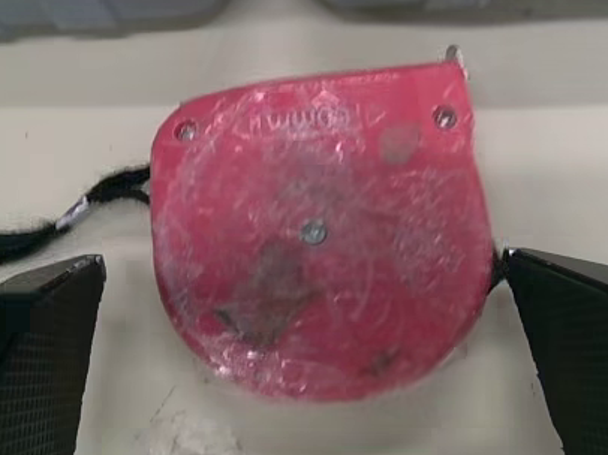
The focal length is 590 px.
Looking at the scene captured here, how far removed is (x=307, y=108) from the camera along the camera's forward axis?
0.104 metres

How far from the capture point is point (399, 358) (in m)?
0.098

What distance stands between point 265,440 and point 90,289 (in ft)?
0.154

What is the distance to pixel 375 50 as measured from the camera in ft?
0.413

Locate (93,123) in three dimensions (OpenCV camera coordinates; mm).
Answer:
(-47, -23, 128)

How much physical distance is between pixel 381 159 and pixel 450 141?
0.012 metres

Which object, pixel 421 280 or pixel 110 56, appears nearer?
pixel 421 280

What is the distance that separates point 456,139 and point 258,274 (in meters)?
0.041

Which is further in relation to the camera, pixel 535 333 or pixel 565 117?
pixel 565 117

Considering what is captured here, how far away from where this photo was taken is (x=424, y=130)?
0.340 feet

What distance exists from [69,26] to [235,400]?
8.5cm

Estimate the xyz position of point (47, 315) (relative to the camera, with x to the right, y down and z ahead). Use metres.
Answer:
(-0.033, 0.011, 0.074)

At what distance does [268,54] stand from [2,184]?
0.214 feet

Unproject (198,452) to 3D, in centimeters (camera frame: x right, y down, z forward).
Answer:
(-2.1, 4.4, 11.4)

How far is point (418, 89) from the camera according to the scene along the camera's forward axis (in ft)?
0.346

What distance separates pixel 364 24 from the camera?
5.01 inches

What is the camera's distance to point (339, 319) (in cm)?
9.8

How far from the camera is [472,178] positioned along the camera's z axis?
0.102 metres

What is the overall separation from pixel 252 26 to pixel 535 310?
0.271ft

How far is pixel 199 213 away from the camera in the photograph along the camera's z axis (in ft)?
0.332

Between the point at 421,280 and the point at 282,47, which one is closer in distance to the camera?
the point at 421,280
